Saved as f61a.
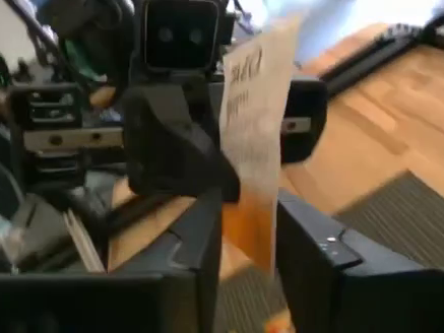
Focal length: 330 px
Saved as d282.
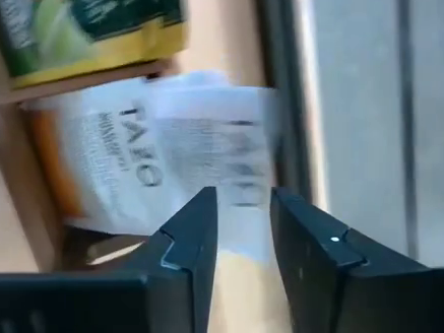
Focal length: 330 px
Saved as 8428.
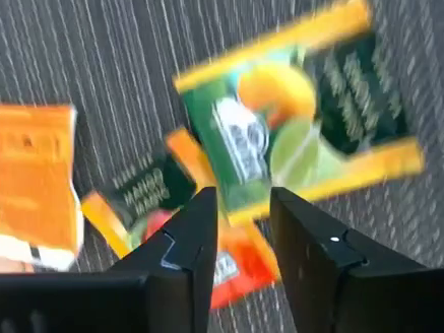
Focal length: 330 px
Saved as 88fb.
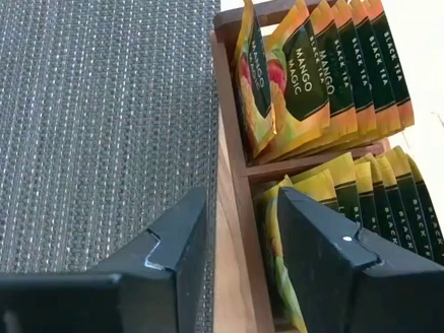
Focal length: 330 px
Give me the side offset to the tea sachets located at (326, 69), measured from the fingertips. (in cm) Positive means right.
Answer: 4.0
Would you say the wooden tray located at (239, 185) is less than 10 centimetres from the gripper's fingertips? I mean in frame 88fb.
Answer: yes
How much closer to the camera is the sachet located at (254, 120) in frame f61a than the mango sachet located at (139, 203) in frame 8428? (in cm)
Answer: 4.1
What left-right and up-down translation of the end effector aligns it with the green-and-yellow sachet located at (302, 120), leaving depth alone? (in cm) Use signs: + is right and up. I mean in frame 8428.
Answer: 2.1, 2.2
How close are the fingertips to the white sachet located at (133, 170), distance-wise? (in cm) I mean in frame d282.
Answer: 5.0
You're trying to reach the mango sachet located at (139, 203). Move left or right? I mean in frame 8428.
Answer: left
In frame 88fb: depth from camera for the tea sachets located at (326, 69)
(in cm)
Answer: 15.2
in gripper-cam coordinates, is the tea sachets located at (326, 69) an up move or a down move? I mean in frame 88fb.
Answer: up
